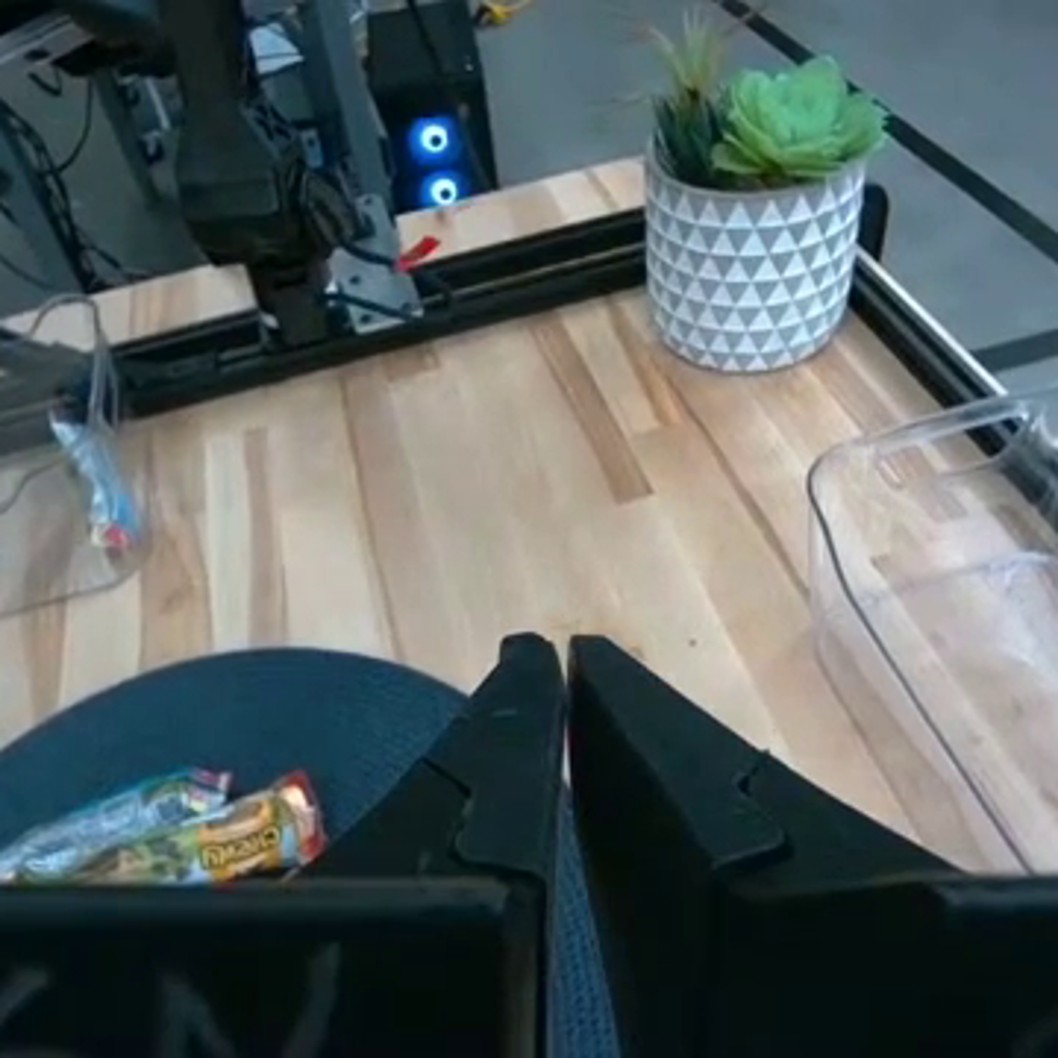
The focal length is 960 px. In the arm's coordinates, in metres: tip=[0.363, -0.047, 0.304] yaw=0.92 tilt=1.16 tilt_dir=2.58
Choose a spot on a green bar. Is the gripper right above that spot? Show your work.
Green bar: at (154, 830)
Spot straight below the gripper: below the image
Offset right in the image: about -0.202 m
Offset up in the image: about 0.129 m
Image right, in the arm's axes = (cos(yaw), sin(yaw)) = (cos(0.92), sin(0.92)) = (0.606, 0.796)
Image up, in the arm's axes = (-sin(yaw), cos(yaw)) = (-0.796, 0.606)
Move = offset right * image right + offset up * image up = -0.202 * (0.606, 0.796) + 0.129 * (-0.796, 0.606) = (-0.225, -0.083) m
Goal = tip + move = (0.363, -0.047) + (-0.225, -0.083) = (0.138, -0.130) m
Length of the move = sqrt((-0.225)^2 + (-0.083)^2) = 0.240 m
Lined up (within 0.02 m)? 0.240 >= 0.02, so no
